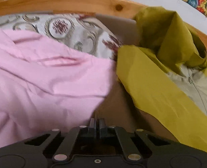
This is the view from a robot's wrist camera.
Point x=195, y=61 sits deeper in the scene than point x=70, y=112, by 10.0 centimeters.
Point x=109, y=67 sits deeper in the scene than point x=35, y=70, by 11.5 centimeters.
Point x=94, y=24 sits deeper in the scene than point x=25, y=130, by 18.2 centimeters.
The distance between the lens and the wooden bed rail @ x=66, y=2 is 27.7 centimeters.
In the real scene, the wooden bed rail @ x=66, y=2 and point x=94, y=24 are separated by 10.2 centimeters, point to point.
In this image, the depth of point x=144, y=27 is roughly 26.7 centimeters.
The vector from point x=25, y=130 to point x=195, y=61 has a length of 39.3 centimeters.
